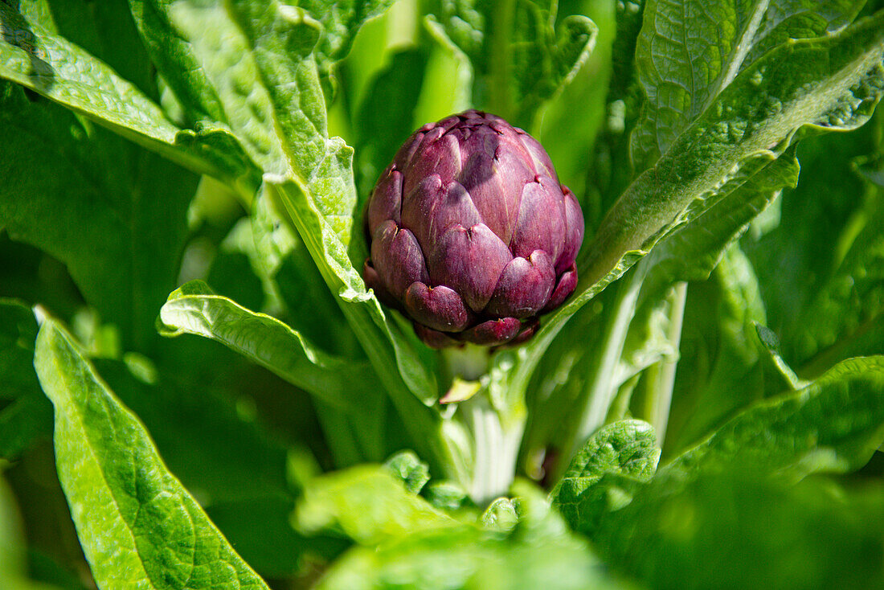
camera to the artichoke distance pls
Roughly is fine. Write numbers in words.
Thirty-six centimetres.

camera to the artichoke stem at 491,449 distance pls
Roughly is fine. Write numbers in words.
Forty-two centimetres.

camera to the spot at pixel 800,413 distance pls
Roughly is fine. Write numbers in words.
Thirty-four centimetres.

